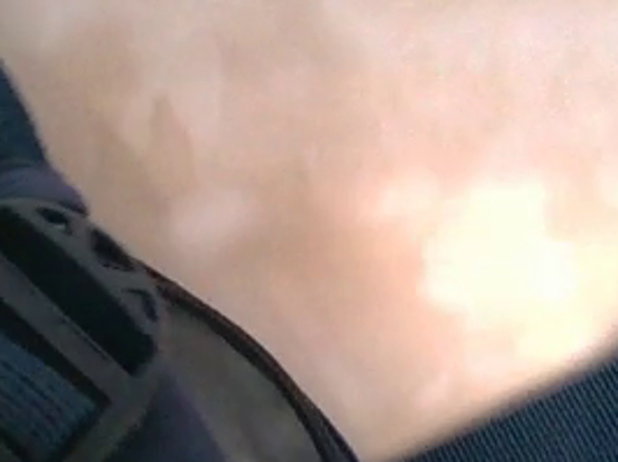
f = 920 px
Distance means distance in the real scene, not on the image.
Question: What is the direct line distance between the spot at pixel x=414, y=321 and the spot at pixel x=289, y=279?
Answer: 2.5 cm.

Question: is the spot at pixel x=226, y=451 closer than 40 cm to the camera
Answer: Yes.

Question: How far do you reckon the spot at pixel x=342, y=398 is from the spot at pixel x=84, y=119?
Answer: 7.4 cm.

Question: Measure the spot at pixel x=226, y=451 to the spot at pixel x=22, y=400, straight line.
Answer: 7.4 cm.

Question: If I'm looking through this camera, how far away is the spot at pixel x=289, y=279?
Answer: 17.6 cm.

Question: Checking: how far is the spot at pixel x=84, y=119 from my camera right now?
Answer: 18.1 cm.

Question: Between the spot at pixel x=593, y=198 and the spot at pixel x=22, y=400, which is further from where the shot was taken?
Answer: The spot at pixel x=593, y=198.

